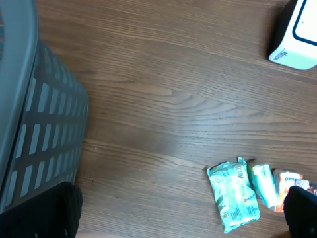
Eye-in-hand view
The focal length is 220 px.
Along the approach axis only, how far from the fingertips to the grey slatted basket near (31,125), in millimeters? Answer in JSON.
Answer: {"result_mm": 79}
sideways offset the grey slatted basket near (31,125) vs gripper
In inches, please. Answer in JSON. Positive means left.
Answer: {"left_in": 4.7}
